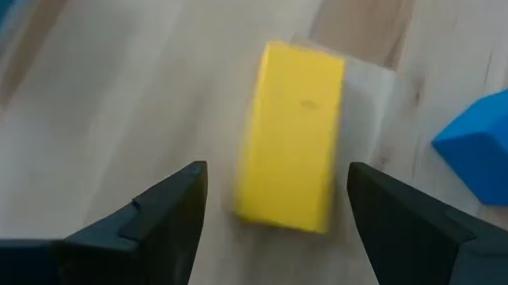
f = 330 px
- the yellow block at 286,167 actual length: 2 inches
- estimated width of the yellow block at 286,167: 1 inch
- lens-to-blue cube at 504,144 distance: 4 inches
